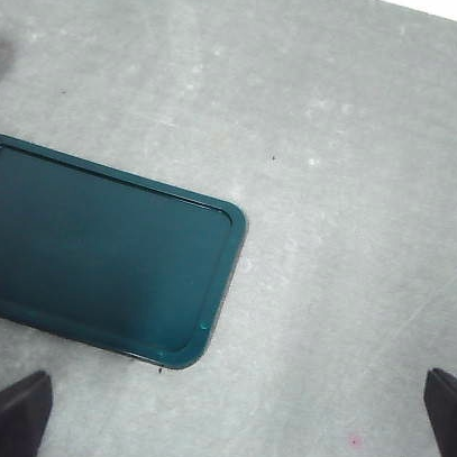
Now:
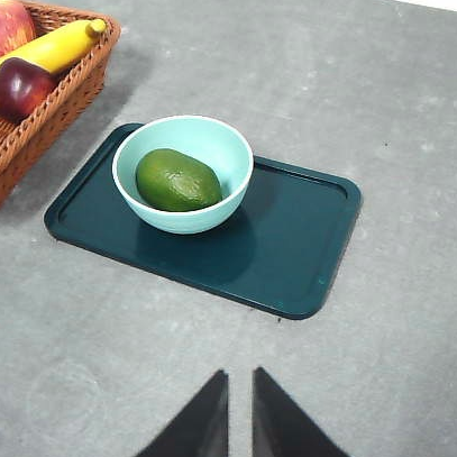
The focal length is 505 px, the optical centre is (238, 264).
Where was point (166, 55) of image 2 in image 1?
[32, 40]
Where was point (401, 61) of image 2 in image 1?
[292, 54]
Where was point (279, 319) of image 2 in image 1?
[160, 369]
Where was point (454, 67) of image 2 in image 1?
[345, 63]
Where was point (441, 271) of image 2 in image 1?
[322, 304]
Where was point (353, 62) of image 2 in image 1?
[242, 54]
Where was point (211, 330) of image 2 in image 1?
[87, 388]
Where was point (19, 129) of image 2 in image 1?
out of view
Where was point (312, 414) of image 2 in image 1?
out of view
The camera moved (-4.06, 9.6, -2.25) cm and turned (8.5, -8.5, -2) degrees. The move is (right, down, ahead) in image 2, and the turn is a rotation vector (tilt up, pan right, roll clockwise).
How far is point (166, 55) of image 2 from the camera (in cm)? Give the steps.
Same point in image 1: (32, 40)
Lens distortion: small
With the camera's turn undone = (32, 40) rotated by (-8.5, 8.5, 2) degrees = (129, 127)
Shift in y = 127 - 55 = 72 px
Pixels from centre = 127 - 264 = -137 px
Depth = (focal length · move down - pixels from centre · move ahead) / shift = (505 · 9.6 - (-137) · (-2.25)) / 72 = (4848 - 308.25) / 72 = 4539.75 / 72 = 63.1 cm
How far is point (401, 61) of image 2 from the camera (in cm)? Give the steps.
Same point in image 1: (292, 54)
Lens distortion: small
With the camera's turn undone = (292, 54) rotated by (-8.5, 8.5, 2) degrees = (371, 136)
Shift in y = 136 - 61 = 75 px
Pixels from centre = 136 - 264 = -128 px
Depth = (focal length · move down - pixels from centre · move ahead) / shift = (505 · 9.6 - (-128) · (-2.25)) / 75 = (4848 - 288) / 75 = 4560 / 75 = 60.8 cm
